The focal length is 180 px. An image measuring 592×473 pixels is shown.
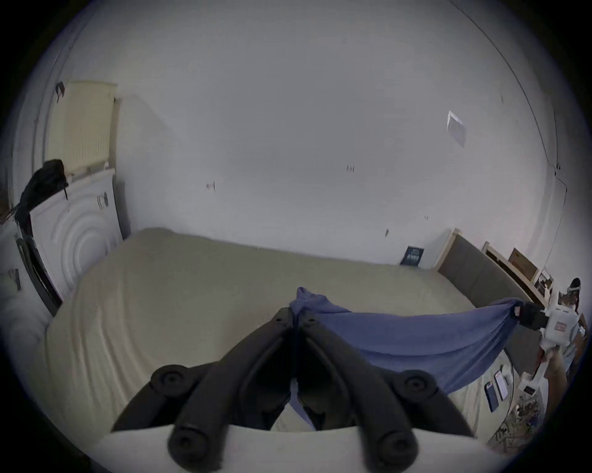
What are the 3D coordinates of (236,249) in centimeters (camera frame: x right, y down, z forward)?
(-28.7, 6.1, 81.2)

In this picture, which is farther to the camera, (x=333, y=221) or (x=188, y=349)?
(x=333, y=221)

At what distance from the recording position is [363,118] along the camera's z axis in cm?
64.4

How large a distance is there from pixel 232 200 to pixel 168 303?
534mm

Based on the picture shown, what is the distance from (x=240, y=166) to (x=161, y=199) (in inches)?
19.44

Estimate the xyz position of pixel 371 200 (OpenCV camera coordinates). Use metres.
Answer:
(0.386, -0.189, 0.838)

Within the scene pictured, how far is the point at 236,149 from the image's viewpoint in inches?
26.88

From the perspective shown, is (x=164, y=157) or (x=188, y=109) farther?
(x=164, y=157)

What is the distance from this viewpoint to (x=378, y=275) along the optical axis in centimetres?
84.7

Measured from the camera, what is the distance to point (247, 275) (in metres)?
0.666

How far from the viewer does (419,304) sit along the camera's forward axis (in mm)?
661

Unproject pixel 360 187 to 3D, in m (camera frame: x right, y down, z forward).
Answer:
(0.317, -0.248, 0.803)

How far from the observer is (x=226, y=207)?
80.4 cm

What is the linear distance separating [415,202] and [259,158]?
2.906ft

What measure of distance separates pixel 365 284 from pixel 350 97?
86.8 centimetres

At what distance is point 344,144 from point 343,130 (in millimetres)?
65

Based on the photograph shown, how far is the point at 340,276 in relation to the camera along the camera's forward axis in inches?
31.01

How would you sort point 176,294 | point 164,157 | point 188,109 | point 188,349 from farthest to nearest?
point 164,157 > point 188,109 > point 176,294 > point 188,349

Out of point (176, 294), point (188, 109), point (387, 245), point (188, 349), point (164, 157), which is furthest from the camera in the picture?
point (387, 245)

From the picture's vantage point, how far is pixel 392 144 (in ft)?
2.317

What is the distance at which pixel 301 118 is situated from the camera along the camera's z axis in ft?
2.102

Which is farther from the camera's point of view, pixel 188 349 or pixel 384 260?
pixel 384 260

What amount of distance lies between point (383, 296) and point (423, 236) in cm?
60.0
